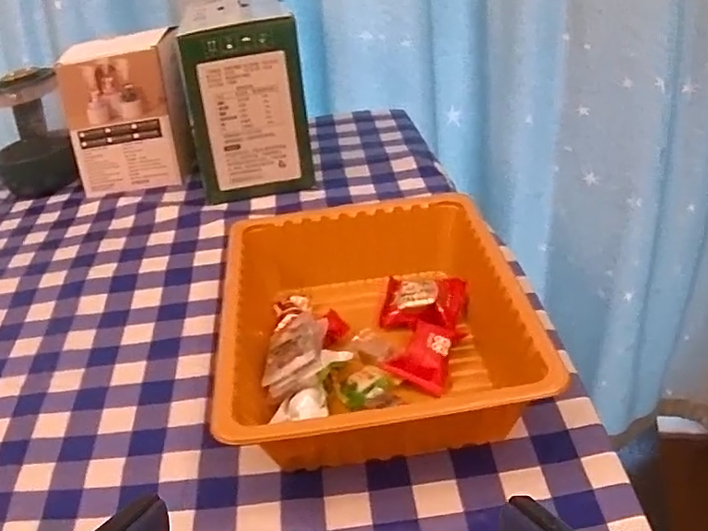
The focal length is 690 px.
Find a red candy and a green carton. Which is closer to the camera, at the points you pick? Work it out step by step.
Red candy: at (419, 363), depth ≈ 49.1 cm
Green carton: at (235, 42), depth ≈ 65.9 cm
Compare the depths: 49.1 < 65.9
Answer: red candy
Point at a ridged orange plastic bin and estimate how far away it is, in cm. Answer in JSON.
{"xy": [337, 255], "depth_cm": 60.2}
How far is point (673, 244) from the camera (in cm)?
105.4
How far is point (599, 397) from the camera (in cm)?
124.8
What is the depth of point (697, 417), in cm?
134.4
